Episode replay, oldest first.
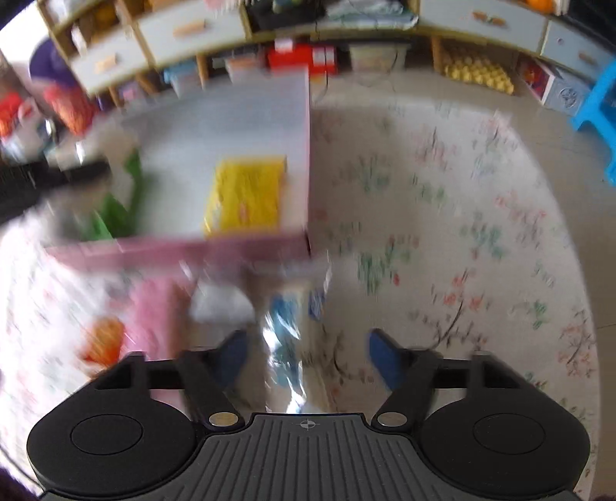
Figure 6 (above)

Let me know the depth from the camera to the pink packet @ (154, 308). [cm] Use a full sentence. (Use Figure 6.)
The pink packet @ (154, 308) lies at roughly 17.0 centimetres from the camera.
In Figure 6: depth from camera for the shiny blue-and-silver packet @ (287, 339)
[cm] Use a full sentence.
The shiny blue-and-silver packet @ (287, 339) lies at roughly 13.2 centimetres from the camera.
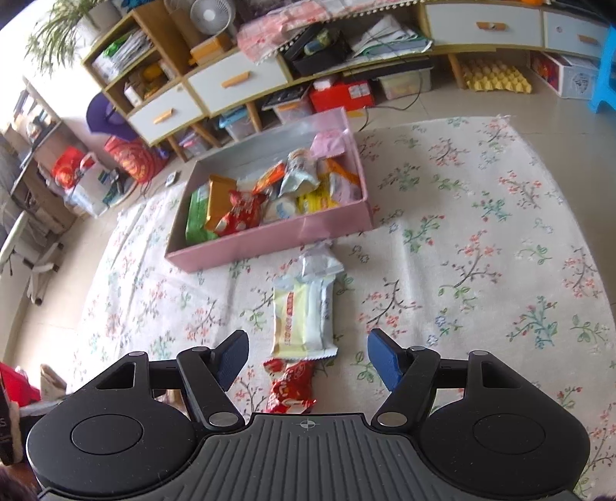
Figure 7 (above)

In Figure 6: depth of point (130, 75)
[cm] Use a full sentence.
Seen from the camera, point (130, 75) lies at a depth of 76.6 centimetres.
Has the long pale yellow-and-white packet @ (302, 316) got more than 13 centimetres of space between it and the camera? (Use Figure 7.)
yes
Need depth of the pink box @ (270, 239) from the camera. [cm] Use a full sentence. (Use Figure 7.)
Along the camera's viewing axis, the pink box @ (270, 239) is 29.8 centimetres out.
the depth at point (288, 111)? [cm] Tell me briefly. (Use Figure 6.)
Measured from the camera, point (288, 111) is 27.8 centimetres away.
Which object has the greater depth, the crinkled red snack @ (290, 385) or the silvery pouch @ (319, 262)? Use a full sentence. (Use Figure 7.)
As for the crinkled red snack @ (290, 385) and the silvery pouch @ (319, 262), the farther away is the silvery pouch.
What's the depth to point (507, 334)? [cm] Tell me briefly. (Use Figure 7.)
The range from the camera to point (507, 334) is 18.7 centimetres.
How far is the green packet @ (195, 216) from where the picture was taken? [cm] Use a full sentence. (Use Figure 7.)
The z-distance from the camera to the green packet @ (195, 216) is 33.8 centimetres.
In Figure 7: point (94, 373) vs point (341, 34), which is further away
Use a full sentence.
Of point (94, 373) and point (341, 34), the more remote from the camera is point (341, 34).
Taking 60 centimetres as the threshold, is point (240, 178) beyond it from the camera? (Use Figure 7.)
no
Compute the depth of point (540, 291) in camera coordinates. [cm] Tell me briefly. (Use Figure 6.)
Point (540, 291) is at a depth of 16.8 centimetres.
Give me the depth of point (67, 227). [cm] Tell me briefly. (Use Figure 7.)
The distance between the lens and point (67, 227) is 177.5 centimetres.
